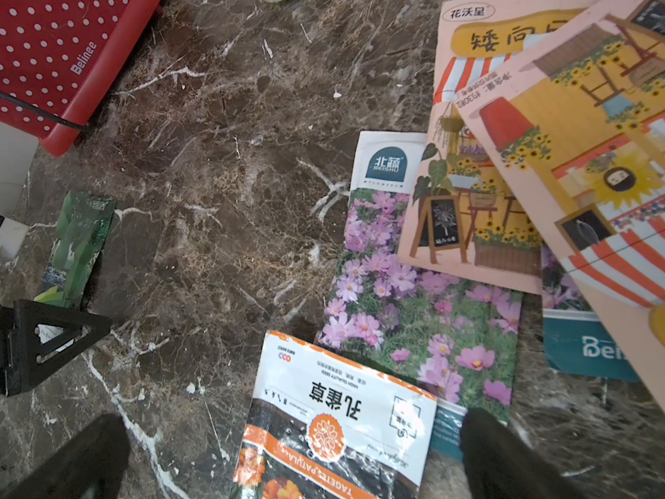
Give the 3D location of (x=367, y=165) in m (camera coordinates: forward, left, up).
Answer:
(0.242, -0.023, 0.054)

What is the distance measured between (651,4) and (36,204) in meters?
0.68

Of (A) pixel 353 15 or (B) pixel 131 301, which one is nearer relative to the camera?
(A) pixel 353 15

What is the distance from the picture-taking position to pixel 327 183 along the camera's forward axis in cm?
26.4

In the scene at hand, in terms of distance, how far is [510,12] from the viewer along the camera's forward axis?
0.22m

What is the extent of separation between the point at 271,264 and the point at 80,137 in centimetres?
40.9

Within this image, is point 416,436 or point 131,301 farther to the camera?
point 131,301

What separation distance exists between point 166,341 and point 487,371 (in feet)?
0.84

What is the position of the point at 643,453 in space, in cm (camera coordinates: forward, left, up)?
(16.9, -13.0, -8.0)

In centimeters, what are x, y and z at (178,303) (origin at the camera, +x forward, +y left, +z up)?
(30.7, 14.2, -4.5)

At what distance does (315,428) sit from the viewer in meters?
0.22

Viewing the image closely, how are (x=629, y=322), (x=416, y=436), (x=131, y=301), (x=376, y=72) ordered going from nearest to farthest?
(x=629, y=322)
(x=416, y=436)
(x=376, y=72)
(x=131, y=301)

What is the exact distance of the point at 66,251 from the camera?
390mm

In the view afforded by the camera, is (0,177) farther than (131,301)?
Yes

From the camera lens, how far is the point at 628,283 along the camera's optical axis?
17.0cm

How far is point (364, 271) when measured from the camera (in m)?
0.23

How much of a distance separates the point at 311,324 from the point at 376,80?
176 millimetres

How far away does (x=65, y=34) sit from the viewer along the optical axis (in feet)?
1.21

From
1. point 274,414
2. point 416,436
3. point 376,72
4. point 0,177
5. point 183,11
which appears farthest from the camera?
point 0,177

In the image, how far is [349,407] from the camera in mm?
213

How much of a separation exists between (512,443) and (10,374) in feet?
1.08

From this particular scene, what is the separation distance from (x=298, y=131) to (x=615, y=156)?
200mm

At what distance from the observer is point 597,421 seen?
177 mm
